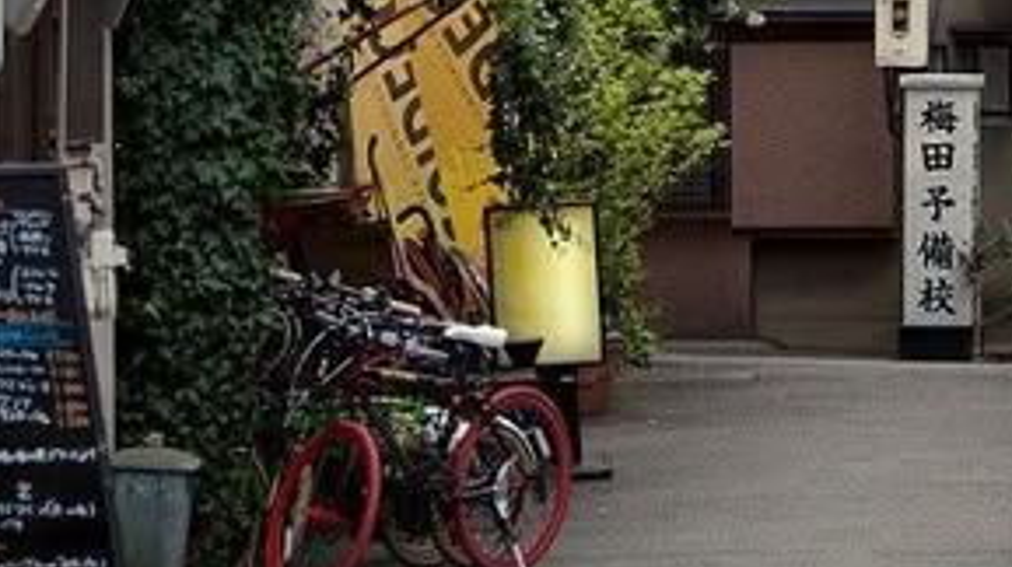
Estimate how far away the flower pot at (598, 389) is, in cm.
2732.8
